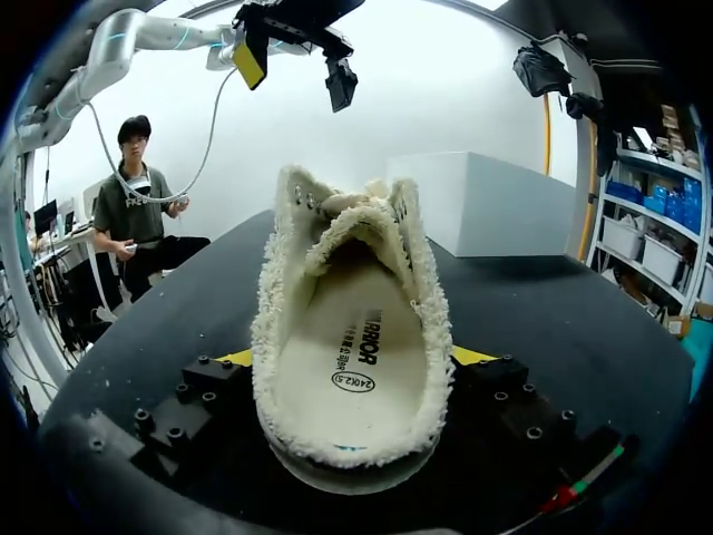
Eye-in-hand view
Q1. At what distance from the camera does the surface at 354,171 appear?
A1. 141.0 cm

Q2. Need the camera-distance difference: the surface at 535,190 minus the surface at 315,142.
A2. -105.4 cm

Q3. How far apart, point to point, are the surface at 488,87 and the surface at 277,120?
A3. 148.9 cm

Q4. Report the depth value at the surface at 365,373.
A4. 8.3 cm

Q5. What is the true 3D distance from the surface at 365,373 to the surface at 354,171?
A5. 147.4 cm

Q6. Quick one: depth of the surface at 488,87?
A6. 110.7 cm

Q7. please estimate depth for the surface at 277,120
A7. 124.2 cm

